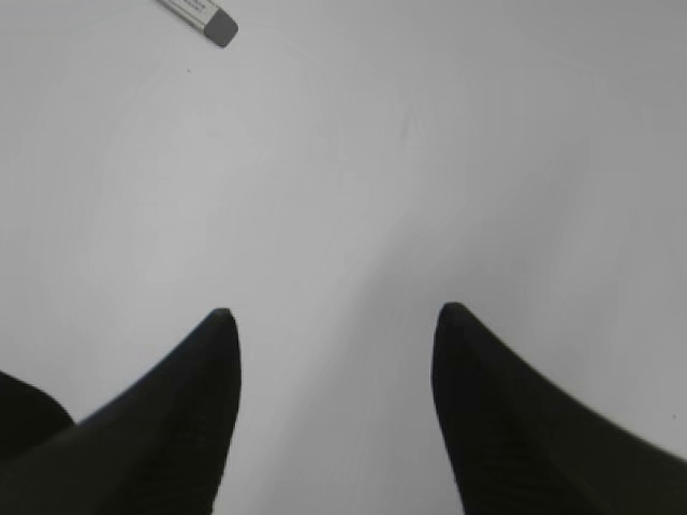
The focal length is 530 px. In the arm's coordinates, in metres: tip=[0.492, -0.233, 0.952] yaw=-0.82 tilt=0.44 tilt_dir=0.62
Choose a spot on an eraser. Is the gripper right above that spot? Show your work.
Eraser: at (206, 16)
Going straight down, the gripper lands at: (316, 286)
Offset right in the picture ~ -0.057 m
Offset up in the picture ~ 0.144 m
Picture right, in the arm's axes = (cos(yaw), sin(yaw)) = (cos(-0.82), sin(-0.82)) = (0.682, -0.731)
Picture up, in the arm's axes = (-sin(yaw), cos(yaw)) = (0.731, 0.682)
Move = offset right * picture right + offset up * picture up = -0.057 * (0.682, -0.731) + 0.144 * (0.731, 0.682) = (0.066, 0.140) m
Goal = tip + move = (0.492, -0.233) + (0.066, 0.140) = (0.558, -0.093) m
Length of the move = sqrt(0.066**2 + 0.140**2) = 0.155 m
Lined up (within 0.02 m)? 0.155 >= 0.02, so no
